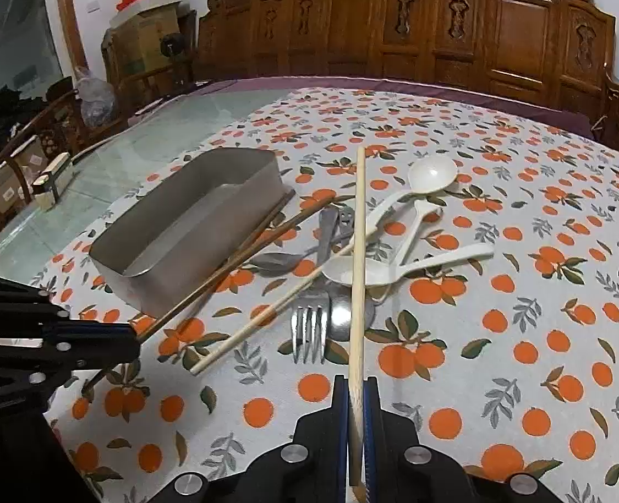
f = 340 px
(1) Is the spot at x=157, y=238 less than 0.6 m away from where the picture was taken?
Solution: yes
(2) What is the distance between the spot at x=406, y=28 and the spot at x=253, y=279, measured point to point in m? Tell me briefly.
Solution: Around 1.316 m, point to point.
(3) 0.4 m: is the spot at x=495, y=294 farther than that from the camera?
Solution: no
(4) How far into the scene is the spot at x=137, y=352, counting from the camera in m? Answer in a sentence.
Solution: It's roughly 0.174 m from the lens.
